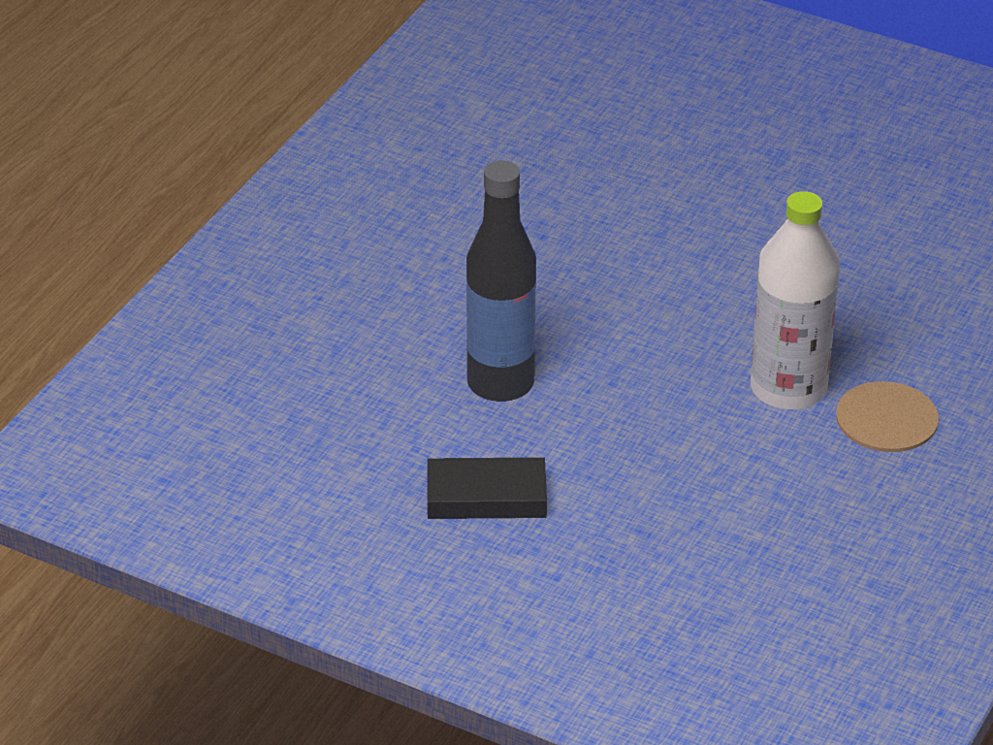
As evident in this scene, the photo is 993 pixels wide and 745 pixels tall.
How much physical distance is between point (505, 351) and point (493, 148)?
37.8cm

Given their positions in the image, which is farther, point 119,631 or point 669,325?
point 119,631

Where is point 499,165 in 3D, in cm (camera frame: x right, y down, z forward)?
(0.3, -17.4, 259.9)

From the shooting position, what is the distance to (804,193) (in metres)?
2.62

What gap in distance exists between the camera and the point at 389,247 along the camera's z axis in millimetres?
2886

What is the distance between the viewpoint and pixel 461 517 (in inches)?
102.54

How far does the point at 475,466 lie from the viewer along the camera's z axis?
8.614 ft

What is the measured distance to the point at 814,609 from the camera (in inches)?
99.46

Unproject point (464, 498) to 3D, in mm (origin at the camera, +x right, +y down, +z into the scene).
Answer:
(-27, 106, 2595)

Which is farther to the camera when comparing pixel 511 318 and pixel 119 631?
pixel 119 631

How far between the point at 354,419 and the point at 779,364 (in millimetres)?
374

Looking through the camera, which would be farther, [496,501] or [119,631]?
[119,631]

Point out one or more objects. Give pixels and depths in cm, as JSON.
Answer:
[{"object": "coaster", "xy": [886, 416], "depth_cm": 270.1}]

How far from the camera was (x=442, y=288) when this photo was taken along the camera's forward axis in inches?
111.82

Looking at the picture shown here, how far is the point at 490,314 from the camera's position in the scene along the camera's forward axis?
2658 millimetres

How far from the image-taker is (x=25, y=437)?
268.2cm

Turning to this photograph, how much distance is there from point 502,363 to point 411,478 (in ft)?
0.44

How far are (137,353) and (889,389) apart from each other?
2.205ft
